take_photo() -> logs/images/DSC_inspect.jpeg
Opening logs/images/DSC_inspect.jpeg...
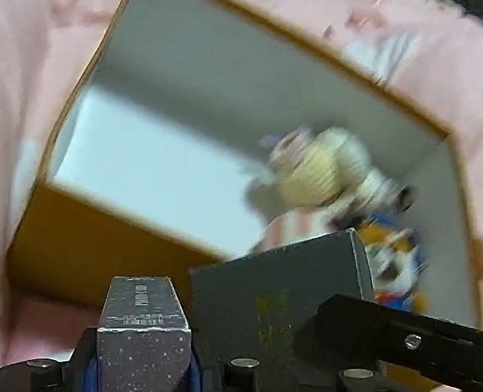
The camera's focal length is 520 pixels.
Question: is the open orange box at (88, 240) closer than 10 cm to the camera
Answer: No.

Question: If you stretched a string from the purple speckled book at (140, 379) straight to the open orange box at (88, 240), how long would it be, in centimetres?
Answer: About 13.5 cm.

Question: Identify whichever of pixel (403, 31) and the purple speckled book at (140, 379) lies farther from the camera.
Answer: Pixel (403, 31).

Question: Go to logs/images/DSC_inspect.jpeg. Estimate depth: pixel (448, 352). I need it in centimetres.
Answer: About 14.6 cm.

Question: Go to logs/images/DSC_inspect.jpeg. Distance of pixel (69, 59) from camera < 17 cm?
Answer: No.

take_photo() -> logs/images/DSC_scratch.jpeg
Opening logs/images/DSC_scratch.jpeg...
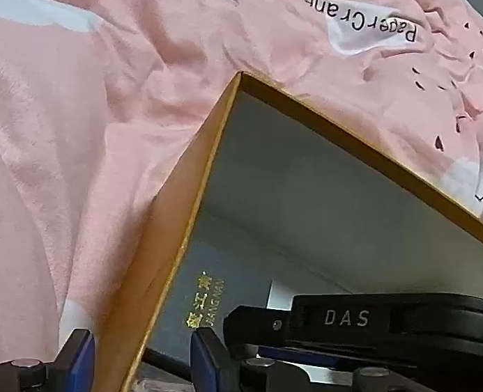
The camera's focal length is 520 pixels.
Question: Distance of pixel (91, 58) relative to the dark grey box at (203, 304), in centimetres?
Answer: About 15.6 cm.

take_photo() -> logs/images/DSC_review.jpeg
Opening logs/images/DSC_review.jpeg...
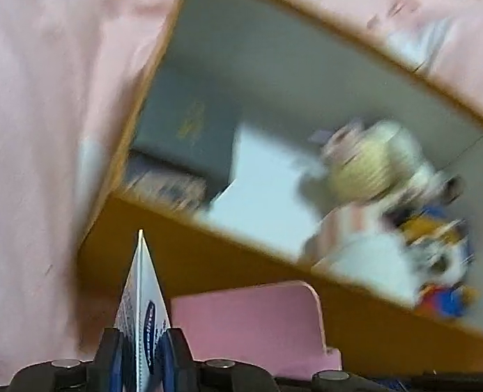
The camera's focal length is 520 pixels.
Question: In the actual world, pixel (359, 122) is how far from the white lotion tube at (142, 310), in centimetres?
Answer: About 34.7 cm.

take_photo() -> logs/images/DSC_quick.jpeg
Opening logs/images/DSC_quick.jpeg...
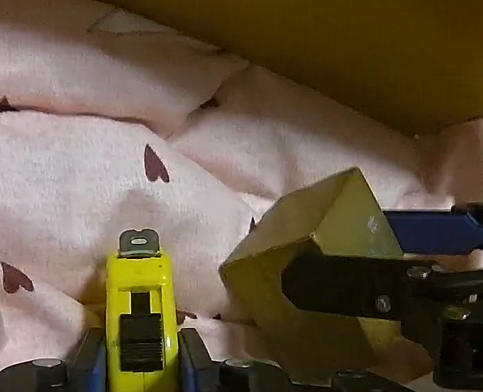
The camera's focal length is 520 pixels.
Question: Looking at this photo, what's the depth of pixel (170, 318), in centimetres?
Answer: About 14.2 cm.

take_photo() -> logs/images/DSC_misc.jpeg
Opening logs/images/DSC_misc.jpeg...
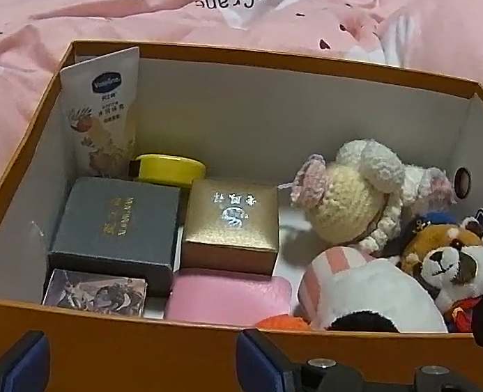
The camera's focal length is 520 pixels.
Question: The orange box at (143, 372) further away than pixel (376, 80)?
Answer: No.

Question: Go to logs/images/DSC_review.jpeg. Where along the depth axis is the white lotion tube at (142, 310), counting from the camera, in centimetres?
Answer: About 14.1 cm.

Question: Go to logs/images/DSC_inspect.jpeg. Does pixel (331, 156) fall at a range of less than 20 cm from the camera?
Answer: No.

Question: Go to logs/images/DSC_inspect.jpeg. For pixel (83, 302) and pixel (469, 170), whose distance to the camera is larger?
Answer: Pixel (469, 170).

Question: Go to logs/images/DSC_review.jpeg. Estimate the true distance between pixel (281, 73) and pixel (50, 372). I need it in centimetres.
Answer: About 35.9 cm.

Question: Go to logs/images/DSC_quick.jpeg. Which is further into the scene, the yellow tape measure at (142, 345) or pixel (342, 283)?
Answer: Pixel (342, 283).

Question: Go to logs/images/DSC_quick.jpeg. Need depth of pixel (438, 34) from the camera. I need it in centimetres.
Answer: About 19.7 cm.

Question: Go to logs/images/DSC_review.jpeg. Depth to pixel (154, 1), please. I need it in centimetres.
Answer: About 46.3 cm.

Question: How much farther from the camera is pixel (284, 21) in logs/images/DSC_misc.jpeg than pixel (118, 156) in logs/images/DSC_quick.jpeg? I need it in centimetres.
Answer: 34.6 cm.

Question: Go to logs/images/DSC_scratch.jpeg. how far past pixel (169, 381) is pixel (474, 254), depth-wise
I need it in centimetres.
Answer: About 6.9 cm.

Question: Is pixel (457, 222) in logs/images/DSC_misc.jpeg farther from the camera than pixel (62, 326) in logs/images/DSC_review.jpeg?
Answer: Yes.

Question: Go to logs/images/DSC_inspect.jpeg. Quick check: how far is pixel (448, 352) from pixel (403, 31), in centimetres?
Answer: About 53.5 cm.

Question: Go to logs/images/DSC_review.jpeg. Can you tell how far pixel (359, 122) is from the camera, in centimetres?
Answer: About 44.8 cm.

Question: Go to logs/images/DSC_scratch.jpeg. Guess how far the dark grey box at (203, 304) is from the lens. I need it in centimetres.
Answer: About 26.6 cm.

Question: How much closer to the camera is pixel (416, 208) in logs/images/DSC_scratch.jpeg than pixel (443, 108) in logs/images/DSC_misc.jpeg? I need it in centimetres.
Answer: 6.4 cm.

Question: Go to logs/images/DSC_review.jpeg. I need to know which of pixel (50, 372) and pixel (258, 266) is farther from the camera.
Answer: Pixel (258, 266).

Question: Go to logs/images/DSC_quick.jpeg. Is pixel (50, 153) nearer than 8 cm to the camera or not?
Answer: No.

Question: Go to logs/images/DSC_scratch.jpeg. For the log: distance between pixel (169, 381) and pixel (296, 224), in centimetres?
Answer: About 13.2 cm.

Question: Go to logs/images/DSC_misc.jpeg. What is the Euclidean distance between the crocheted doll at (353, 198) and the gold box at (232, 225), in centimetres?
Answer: About 7.9 cm.

